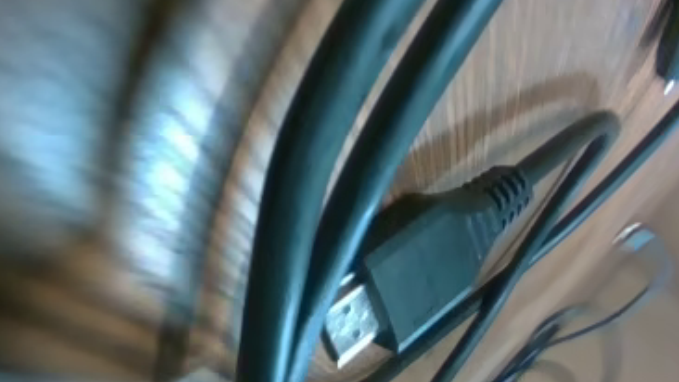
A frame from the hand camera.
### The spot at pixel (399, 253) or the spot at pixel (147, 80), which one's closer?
spot at pixel (147, 80)

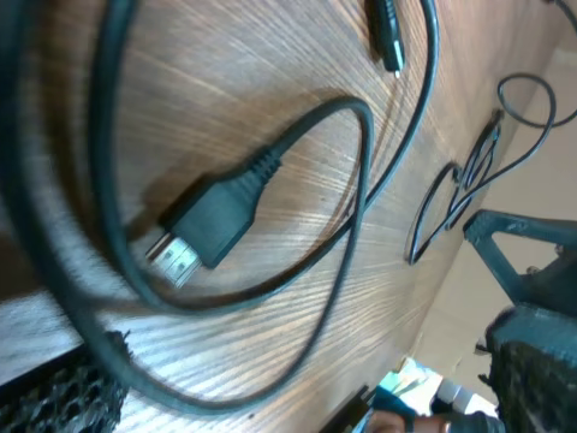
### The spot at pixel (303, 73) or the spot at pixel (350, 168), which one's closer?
spot at pixel (303, 73)

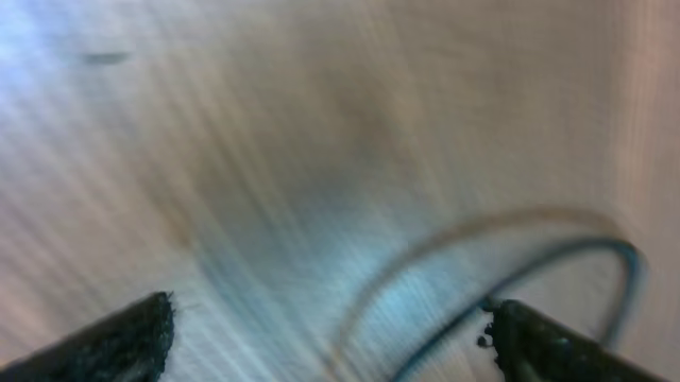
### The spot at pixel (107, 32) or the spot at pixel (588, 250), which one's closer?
spot at pixel (107, 32)

